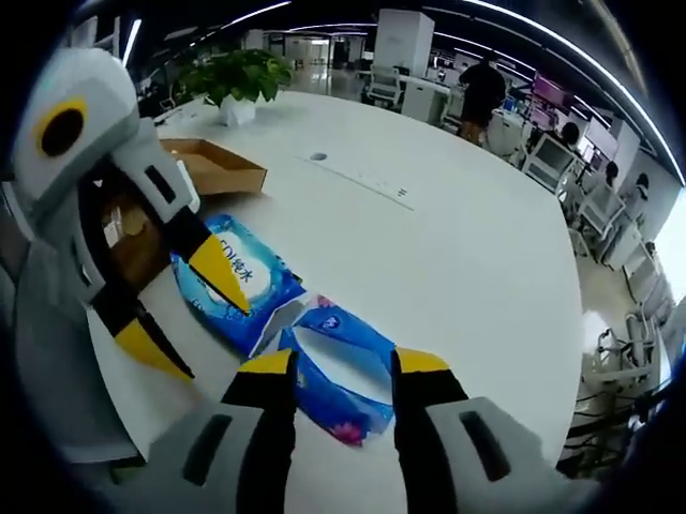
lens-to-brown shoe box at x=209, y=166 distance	40.7 cm
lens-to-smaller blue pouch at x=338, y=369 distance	16.0 cm
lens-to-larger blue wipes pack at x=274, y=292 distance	22.6 cm
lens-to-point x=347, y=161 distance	48.2 cm
